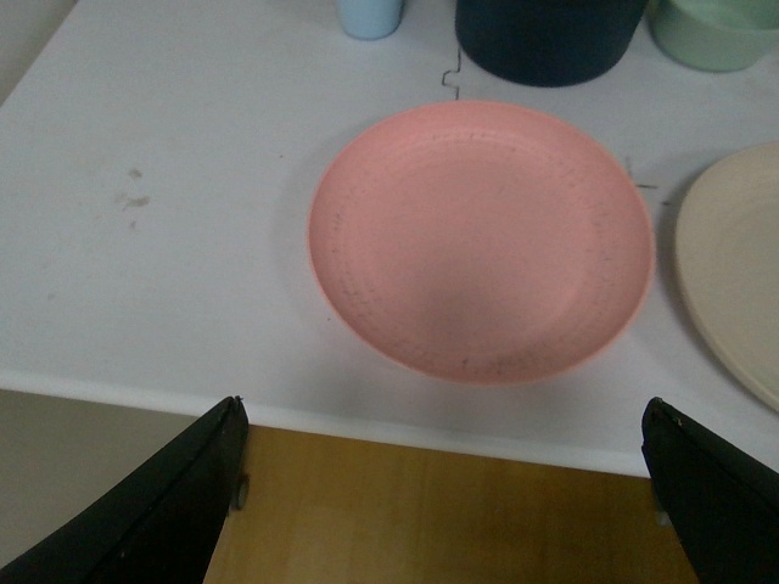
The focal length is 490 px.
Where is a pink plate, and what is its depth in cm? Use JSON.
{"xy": [481, 237], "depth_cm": 34.6}
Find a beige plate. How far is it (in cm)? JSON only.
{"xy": [743, 280], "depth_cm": 31.6}
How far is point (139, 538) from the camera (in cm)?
6.6
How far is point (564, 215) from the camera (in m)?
0.355
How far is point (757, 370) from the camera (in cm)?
27.9
